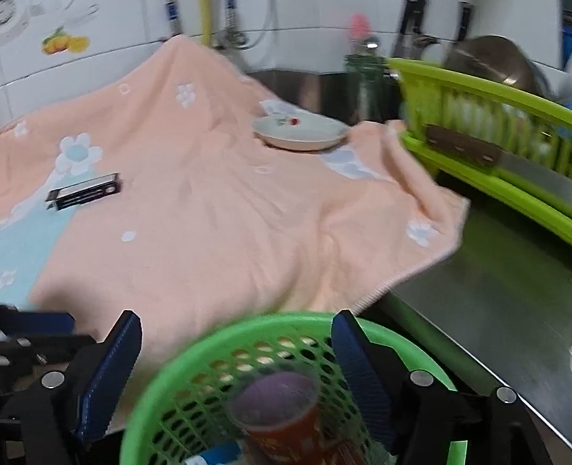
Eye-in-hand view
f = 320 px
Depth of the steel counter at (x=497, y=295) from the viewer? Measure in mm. roughly 274 mm
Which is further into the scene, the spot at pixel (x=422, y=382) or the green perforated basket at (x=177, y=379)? the green perforated basket at (x=177, y=379)
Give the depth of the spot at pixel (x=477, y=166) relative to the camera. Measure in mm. roughly 365 mm
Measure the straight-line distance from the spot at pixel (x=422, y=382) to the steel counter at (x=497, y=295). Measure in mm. roughly 271 mm
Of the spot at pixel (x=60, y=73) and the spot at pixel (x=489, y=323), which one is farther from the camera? the spot at pixel (x=60, y=73)
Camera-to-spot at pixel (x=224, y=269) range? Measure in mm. roughly 299 mm
